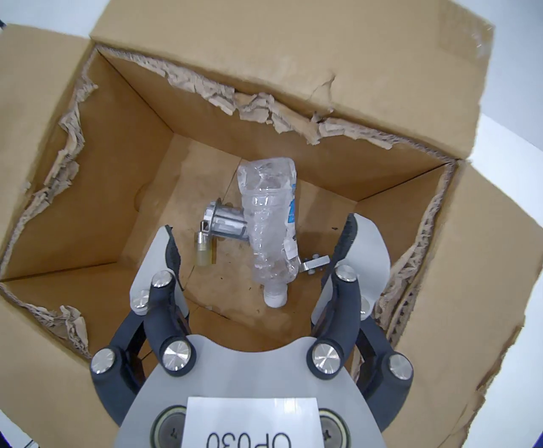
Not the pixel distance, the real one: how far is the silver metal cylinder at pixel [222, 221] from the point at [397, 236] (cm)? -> 17.5 centimetres
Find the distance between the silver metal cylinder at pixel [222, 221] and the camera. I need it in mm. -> 237 millimetres
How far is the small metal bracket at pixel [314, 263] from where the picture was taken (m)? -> 0.250 metres
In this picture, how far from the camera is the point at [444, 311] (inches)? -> 5.0 inches
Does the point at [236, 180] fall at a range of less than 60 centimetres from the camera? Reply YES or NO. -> YES
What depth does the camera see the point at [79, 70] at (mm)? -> 158 millimetres
